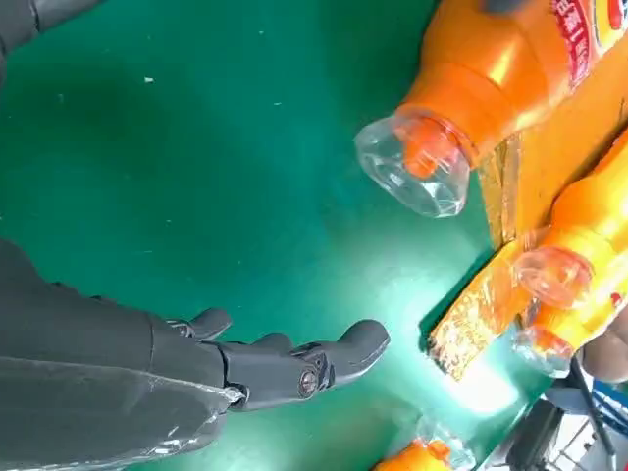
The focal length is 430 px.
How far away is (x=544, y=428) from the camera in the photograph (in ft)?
2.336

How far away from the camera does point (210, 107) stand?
7.07 inches

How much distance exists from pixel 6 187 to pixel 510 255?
40.2 centimetres

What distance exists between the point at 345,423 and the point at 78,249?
28.7 cm

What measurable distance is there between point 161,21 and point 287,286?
0.507 feet

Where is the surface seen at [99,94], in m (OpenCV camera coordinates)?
(-0.079, -0.052, 0.151)

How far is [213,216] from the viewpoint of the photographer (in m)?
0.203

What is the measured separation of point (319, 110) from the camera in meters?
0.216

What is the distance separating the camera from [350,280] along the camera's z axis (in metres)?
0.291

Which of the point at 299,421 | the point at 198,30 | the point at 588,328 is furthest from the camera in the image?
the point at 588,328

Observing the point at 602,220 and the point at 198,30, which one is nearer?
the point at 198,30

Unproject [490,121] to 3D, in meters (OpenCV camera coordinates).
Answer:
(0.084, -0.055, 0.209)

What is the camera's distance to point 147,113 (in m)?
0.165

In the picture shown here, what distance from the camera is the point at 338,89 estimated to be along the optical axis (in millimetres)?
217

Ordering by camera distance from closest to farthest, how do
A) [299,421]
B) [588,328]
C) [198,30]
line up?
[198,30] < [299,421] < [588,328]

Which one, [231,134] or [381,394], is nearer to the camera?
[231,134]

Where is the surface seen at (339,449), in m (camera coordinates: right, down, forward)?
(0.022, 0.196, 0.388)

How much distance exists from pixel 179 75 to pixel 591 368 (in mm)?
909

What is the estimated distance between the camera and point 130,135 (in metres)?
0.164

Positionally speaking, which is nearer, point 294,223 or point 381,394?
point 294,223

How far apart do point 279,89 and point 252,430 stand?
0.230 meters

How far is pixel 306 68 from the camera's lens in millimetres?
201

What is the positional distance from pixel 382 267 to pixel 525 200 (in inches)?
6.58
